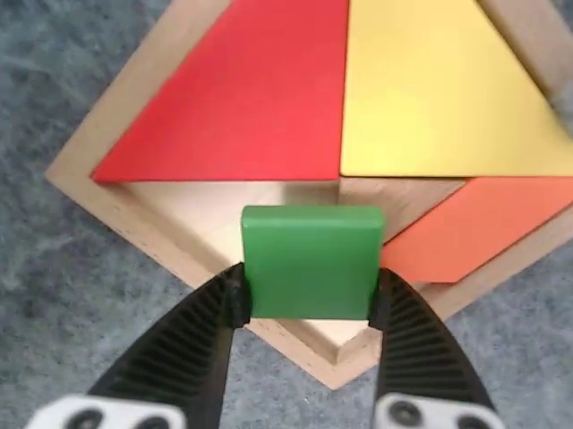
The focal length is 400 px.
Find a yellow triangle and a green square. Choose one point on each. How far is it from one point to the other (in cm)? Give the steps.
Yellow triangle: pixel (430, 89), depth: about 9.8 cm
Green square: pixel (309, 259), depth: about 10.4 cm
Offset in the image plane: about 5.1 cm
Depth offset = 10.4 - 9.8 = 0.6 cm
Total distance = sqrt(offset in the image plane^2 + depth offset^2) = sqrt(5.1^2 + 0.6^2) = 5.1 cm
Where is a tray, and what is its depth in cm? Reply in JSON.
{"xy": [130, 99], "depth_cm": 10.1}
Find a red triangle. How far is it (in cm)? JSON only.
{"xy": [243, 99], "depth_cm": 9.9}
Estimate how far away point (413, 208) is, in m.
0.11
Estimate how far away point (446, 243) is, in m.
0.12
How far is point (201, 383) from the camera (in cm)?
8.3
